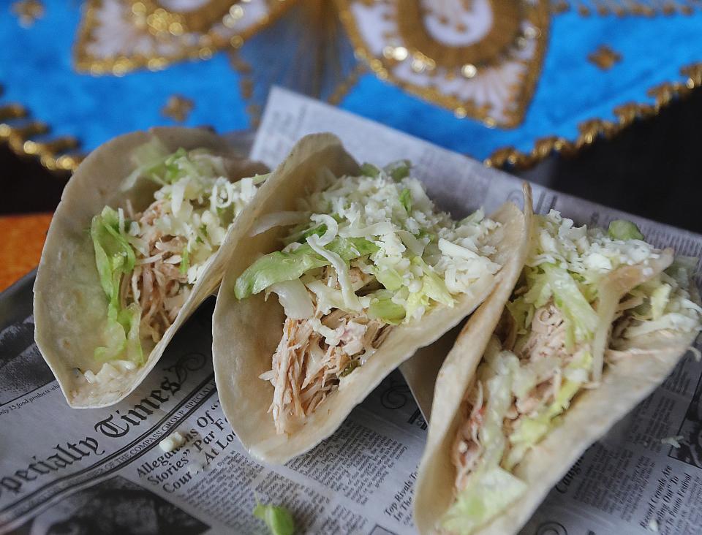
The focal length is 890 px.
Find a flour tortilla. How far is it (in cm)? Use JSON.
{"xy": [265, 318], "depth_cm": 36.6}
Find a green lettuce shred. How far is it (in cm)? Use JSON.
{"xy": [110, 278], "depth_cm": 37.5}
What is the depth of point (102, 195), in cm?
39.7
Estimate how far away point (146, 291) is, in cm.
38.2
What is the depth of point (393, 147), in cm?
47.8
